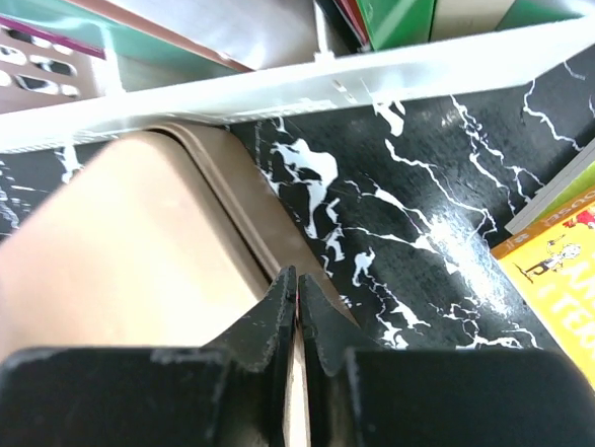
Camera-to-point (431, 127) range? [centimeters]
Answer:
approx. 20.5 cm
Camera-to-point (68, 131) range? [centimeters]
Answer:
approx. 20.1 cm
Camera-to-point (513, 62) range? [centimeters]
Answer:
approx. 13.8 cm
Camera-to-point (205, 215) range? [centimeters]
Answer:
approx. 16.7 cm
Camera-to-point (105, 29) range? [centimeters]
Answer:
approx. 13.1 cm
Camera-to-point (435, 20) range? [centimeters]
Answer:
approx. 11.8 cm
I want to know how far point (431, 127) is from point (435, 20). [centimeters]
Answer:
approx. 9.2 cm
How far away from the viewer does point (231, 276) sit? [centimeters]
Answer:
approx. 16.7 cm
